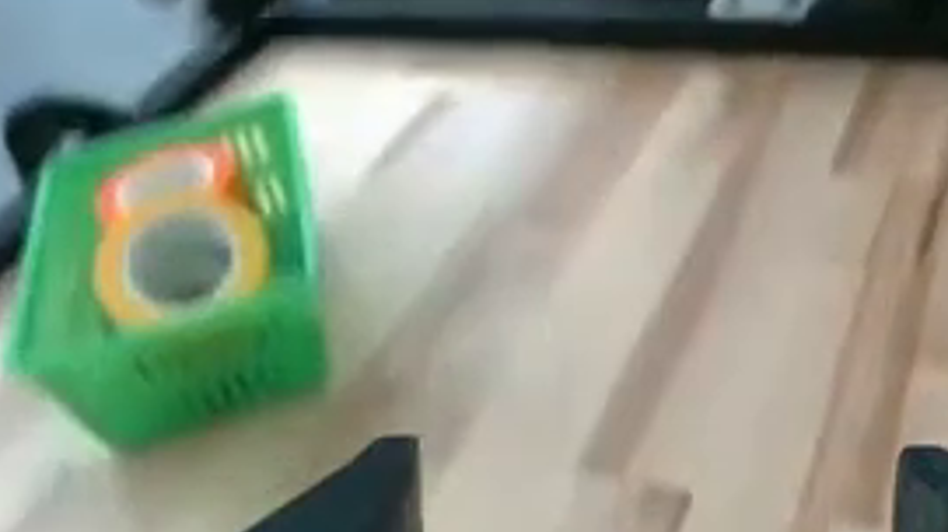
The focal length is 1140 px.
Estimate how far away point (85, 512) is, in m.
0.414
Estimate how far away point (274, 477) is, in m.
0.408
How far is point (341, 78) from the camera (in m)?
0.634
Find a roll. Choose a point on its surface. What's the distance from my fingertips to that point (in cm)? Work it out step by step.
Where the fingertips would meet: at (664, 492), depth ≈ 11.0 cm
Roll: at (187, 246), depth ≈ 43.0 cm
Forward = object depth − fingertip depth = 43.0 − 11.0 = 32.0 cm
Right of the fingertips ≈ -15.2 cm
Down from the fingertips ≈ -3.7 cm
Straight-line distance = √(forward² + right² + down²) = √(32.0² + (-15.2)² + (-3.7)²) = 35.6 cm
